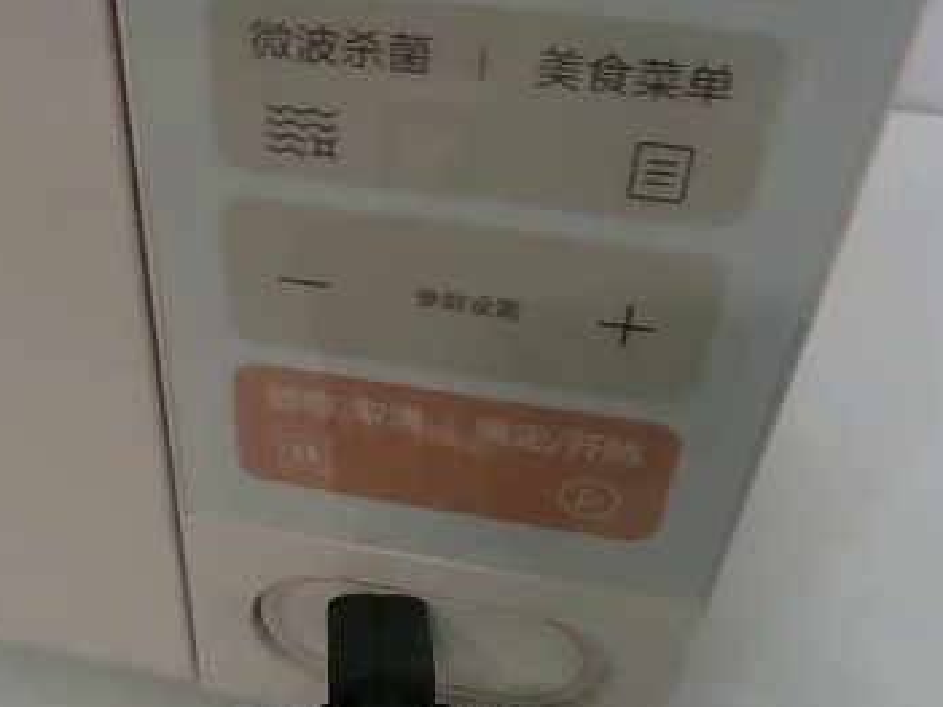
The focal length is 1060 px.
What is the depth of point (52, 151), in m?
0.126
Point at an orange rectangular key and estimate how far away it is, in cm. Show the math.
Location: (447, 455)
Endpoints: (236, 421), (669, 486)
Span in the image = √((669 − 236)² + (486 − 421)²) = 438 px
Physical span ≈ 5.8 cm
Depth = focal length × physical span ÷ span in the image = 1060 × 5.8 ÷ 438 = 14.0 cm
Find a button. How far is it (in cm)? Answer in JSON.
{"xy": [509, 654], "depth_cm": 16.8}
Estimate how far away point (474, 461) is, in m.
0.141
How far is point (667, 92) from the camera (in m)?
0.105
